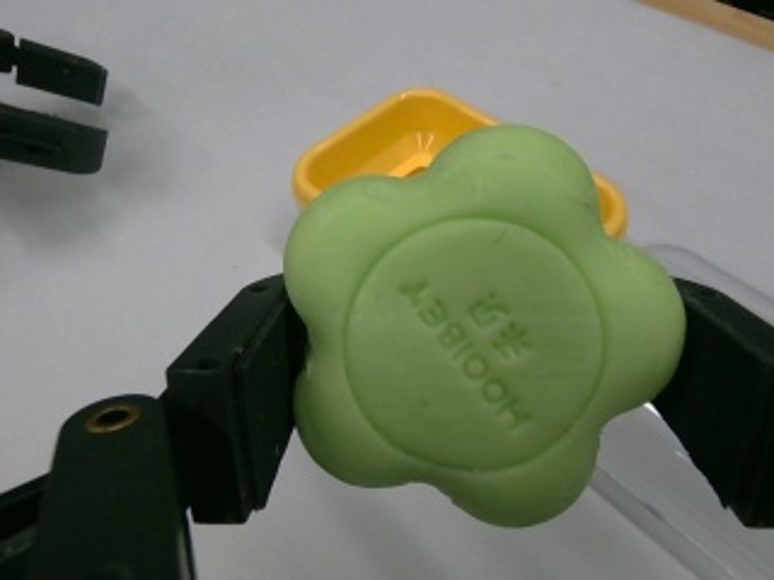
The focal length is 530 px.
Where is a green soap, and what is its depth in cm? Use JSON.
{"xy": [492, 320], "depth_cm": 7.3}
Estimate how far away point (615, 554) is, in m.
0.172
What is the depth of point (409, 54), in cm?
34.0
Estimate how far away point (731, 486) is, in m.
0.074
